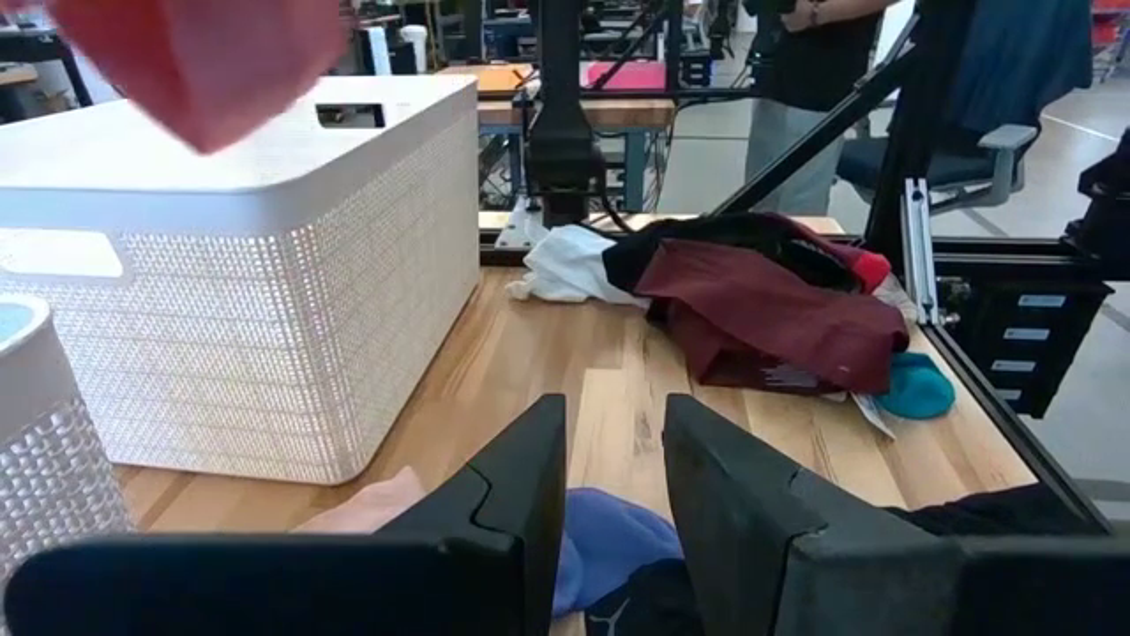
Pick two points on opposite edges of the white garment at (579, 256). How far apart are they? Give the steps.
Real size ≈ 8.2 cm
Endpoints: (577, 301), (581, 228)
Size in pixels = √((581 - 577)² + (301 - 228)²) = 73 px
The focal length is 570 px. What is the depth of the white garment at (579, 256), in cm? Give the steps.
Depth = focal length · real size / size in pixels = 570 · 8.2 / 73 = 64.0 cm
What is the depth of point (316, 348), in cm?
32.8
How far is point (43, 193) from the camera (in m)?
0.283
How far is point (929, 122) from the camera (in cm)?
56.1
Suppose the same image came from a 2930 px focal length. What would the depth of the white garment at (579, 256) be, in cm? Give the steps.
Depth = focal length · real size / size in pixels = 2930 · 8.2 / 73 = 329.1 cm
